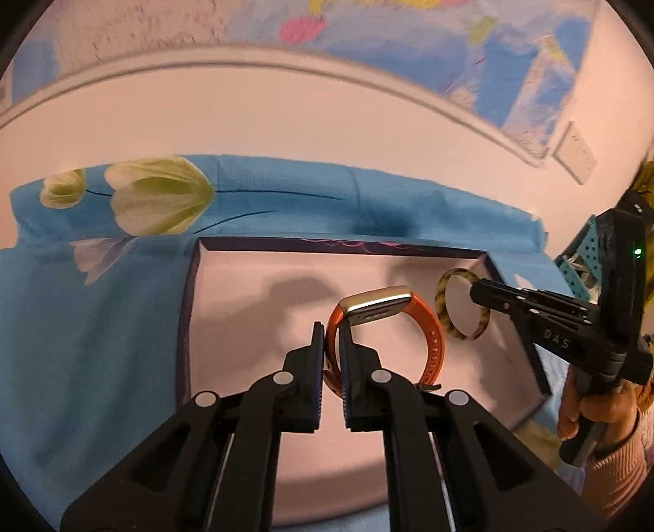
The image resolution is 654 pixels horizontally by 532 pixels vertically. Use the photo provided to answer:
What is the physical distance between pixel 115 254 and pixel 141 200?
0.067m

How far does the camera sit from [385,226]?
29.4cm

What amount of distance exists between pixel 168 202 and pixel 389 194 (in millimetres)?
238

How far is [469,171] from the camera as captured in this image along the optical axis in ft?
0.977

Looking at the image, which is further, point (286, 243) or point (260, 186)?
point (260, 186)

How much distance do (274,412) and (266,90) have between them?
0.231m

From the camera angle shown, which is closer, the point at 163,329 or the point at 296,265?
the point at 163,329

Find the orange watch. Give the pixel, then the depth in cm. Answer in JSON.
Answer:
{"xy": [429, 340], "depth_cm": 13.2}

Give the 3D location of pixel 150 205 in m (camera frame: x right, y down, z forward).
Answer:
(-0.179, -0.059, 0.201)

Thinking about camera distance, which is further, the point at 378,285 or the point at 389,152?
the point at 389,152

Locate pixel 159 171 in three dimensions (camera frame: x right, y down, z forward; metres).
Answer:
(-0.163, -0.089, 0.189)

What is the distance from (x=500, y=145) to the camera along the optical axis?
0.268 m

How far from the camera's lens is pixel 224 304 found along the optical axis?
6.55 inches

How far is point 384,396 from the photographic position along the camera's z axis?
0.070m

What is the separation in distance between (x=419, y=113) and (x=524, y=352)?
27.8cm

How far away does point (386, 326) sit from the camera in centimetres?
19.2

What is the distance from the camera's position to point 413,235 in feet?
1.045

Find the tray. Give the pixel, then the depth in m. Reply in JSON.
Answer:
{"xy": [186, 327], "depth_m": 0.129}

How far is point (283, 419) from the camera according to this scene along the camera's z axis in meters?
0.062
